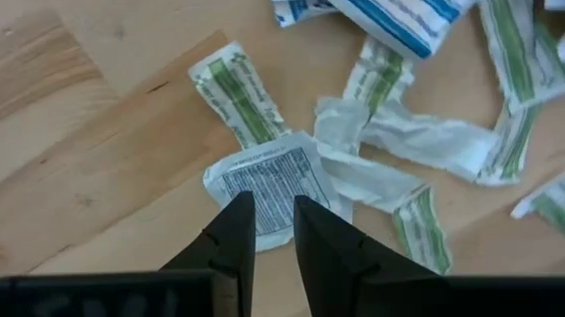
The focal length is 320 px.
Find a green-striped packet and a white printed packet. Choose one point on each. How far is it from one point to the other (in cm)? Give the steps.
Green-striped packet: pixel (224, 77), depth ≈ 12.5 cm
White printed packet: pixel (276, 169), depth ≈ 13.7 cm
Difference across the image ≈ 4.2 cm
Depth difference = 13.7 - 12.5 = 1.2 cm
Total distance = sqrt(difference across the image^2 + depth difference^2) = sqrt(4.2^2 + 1.2^2) = 4.4 cm
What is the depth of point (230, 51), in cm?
12.1
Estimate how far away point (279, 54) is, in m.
0.123
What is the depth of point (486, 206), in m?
0.153
